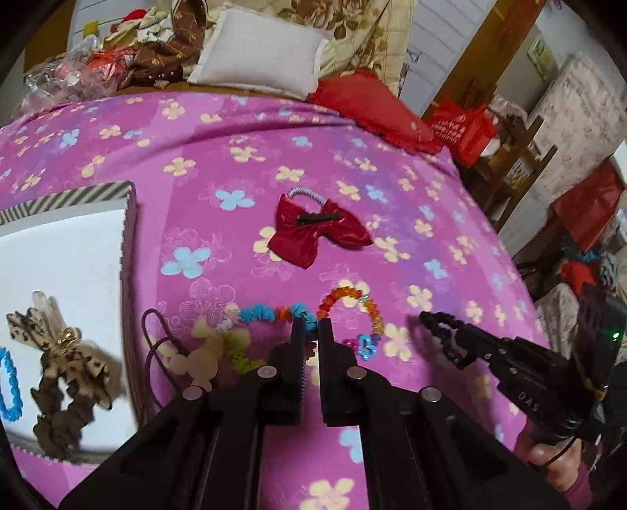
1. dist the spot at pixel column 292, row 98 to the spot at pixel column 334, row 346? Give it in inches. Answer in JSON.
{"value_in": 29.3}
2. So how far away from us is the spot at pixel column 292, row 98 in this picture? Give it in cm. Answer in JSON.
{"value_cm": 60.6}
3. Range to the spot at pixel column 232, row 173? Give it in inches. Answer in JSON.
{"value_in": 10.6}
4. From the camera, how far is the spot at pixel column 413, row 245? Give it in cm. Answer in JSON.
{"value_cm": 31.9}
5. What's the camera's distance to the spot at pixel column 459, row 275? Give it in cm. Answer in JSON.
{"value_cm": 32.6}
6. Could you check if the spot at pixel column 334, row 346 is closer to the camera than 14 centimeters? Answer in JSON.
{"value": true}
